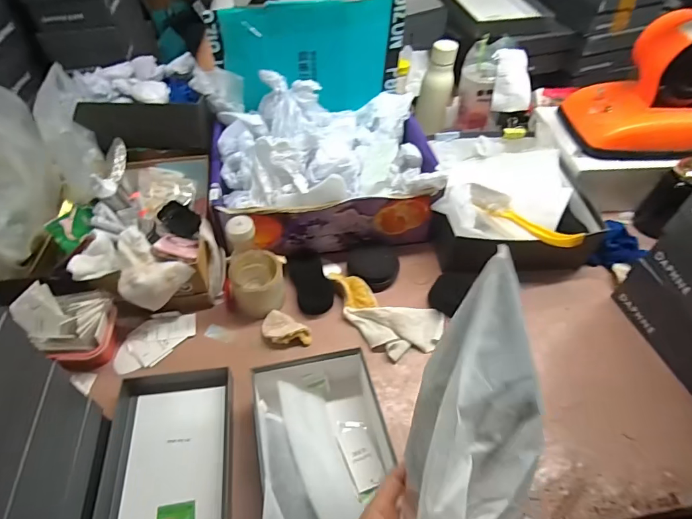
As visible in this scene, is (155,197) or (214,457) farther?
(155,197)

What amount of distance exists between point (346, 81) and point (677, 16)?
553 millimetres

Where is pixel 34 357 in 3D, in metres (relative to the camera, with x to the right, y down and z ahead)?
(-0.330, 0.104, 0.395)

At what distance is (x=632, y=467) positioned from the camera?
567 millimetres

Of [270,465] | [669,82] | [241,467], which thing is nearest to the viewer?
[270,465]

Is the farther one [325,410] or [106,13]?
[106,13]

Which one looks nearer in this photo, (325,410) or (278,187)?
(325,410)

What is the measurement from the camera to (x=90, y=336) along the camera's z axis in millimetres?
575

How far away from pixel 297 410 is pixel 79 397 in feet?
0.900

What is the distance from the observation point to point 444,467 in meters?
0.279

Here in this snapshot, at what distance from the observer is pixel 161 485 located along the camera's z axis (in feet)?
1.680

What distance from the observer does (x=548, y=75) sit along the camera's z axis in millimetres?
1149

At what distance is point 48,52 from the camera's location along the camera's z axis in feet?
2.725

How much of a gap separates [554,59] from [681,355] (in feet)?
2.637

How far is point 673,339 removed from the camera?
0.643m

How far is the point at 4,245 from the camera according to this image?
589 millimetres

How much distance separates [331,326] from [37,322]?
0.458 meters

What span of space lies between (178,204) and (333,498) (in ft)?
1.897

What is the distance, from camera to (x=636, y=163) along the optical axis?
2.629ft

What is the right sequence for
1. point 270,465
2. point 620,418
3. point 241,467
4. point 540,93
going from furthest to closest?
point 540,93 > point 620,418 > point 241,467 > point 270,465

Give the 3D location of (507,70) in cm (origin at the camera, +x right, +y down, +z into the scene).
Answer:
(31.3, -37.4, 85.7)

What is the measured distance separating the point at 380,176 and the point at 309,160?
128 millimetres

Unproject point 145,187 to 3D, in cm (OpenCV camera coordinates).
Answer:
(-41.6, -14.7, 80.3)
